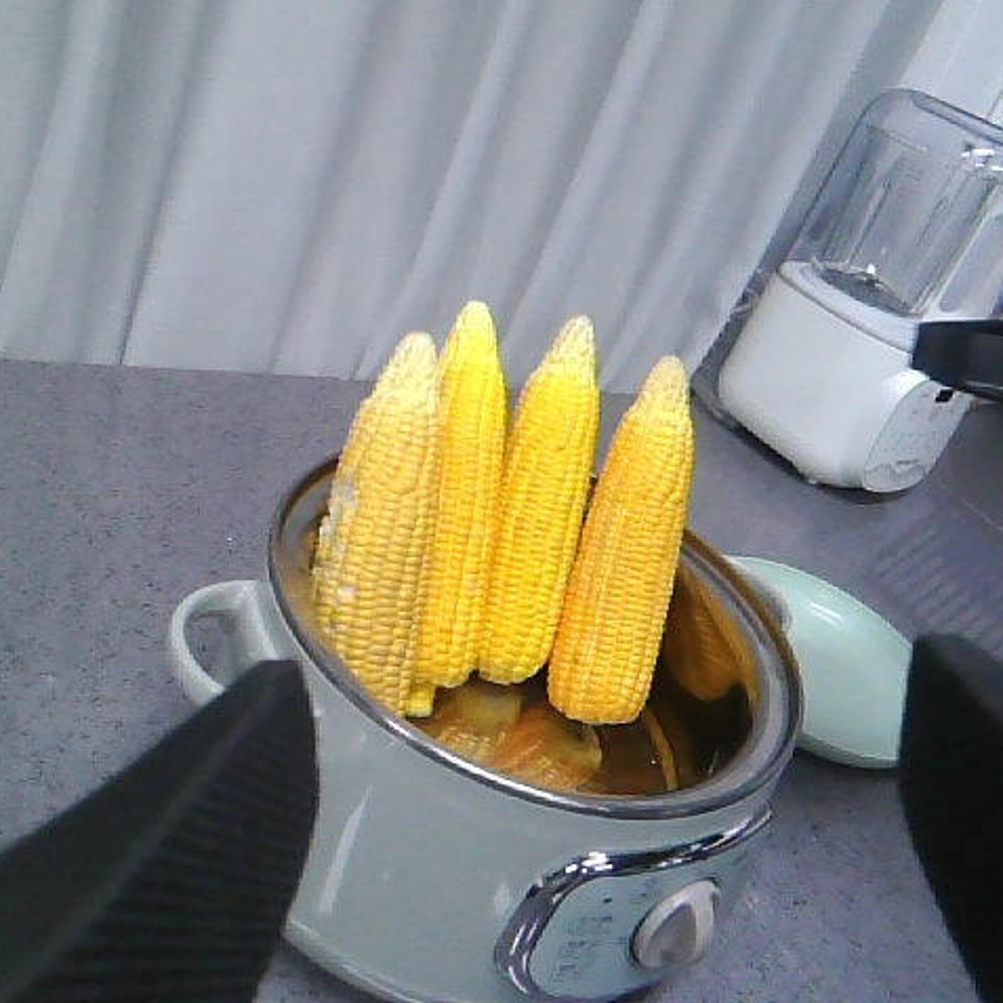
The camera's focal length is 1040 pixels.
> In a camera frame with z pointing forward, is the z-offset from the cob to the white blender positive or negative?
Positive.
> Using clock directions with 12 straight ahead, is the white blender nearer 3 o'clock or 9 o'clock for someone in front of the camera facing it?
9 o'clock.
> Interpolating halfway from the white blender toward the cob, is the new point to the right or left of where you started?
Left.
> Using top-left origin pixel coordinates, which of the white blender or the cob has the minimum vertical coordinate?
The white blender.
> If the cob and the white blender were towed in a line straight toward the camera, would the white blender be in front?
No.
